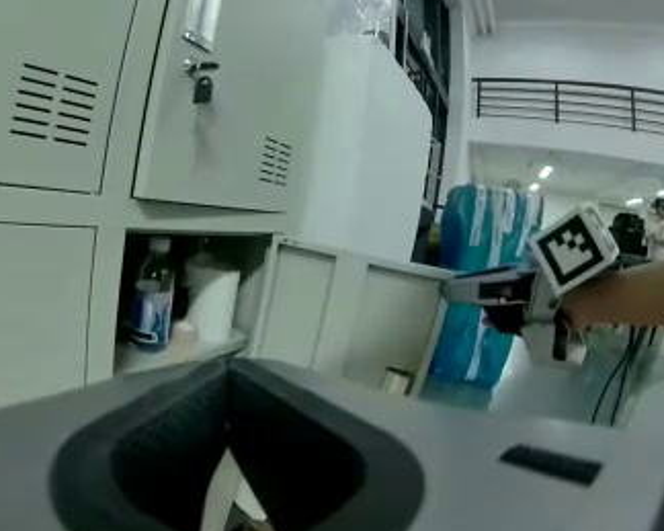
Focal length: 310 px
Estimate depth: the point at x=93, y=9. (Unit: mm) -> 149 mm
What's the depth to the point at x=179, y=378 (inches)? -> 3.6 in
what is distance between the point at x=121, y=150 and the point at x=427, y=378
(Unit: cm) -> 156.2 cm
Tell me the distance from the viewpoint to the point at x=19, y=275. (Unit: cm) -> 16.8 cm
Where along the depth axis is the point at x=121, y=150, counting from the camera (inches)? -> 8.7 in
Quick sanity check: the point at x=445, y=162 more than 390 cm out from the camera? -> yes
